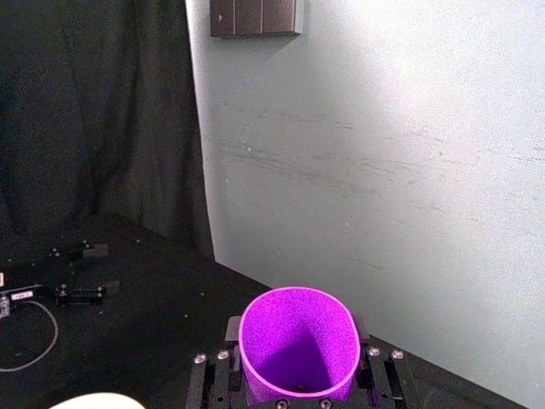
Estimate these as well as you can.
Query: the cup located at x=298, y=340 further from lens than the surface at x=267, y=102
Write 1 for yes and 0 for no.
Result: 0
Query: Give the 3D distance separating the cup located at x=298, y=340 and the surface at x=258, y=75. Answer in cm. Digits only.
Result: 82.5
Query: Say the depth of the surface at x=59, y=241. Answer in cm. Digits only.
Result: 78.7
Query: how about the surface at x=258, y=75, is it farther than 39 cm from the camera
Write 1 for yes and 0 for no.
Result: 1
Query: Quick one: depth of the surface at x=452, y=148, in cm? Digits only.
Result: 65.5
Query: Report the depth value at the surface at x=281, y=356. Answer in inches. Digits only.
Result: 6.5
